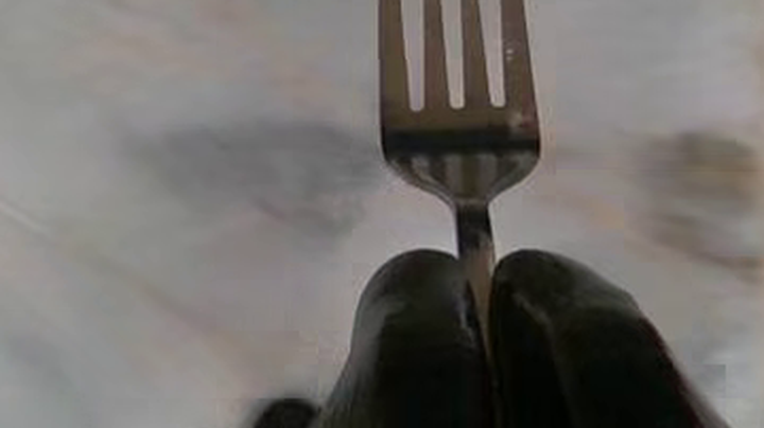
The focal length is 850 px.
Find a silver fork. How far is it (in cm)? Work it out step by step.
Location: (467, 153)
Endpoints: (380, 125), (535, 113)
Size in the image = sqrt((535 - 380)^2 + (125 - 113)^2) = 155 px
Physical size: about 2.3 cm
Distance = focal length * physical size / size in the image = 850 * 2.3 / 155 = 12.6 cm
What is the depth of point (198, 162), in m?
0.662
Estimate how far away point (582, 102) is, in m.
0.663
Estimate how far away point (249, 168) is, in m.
0.659
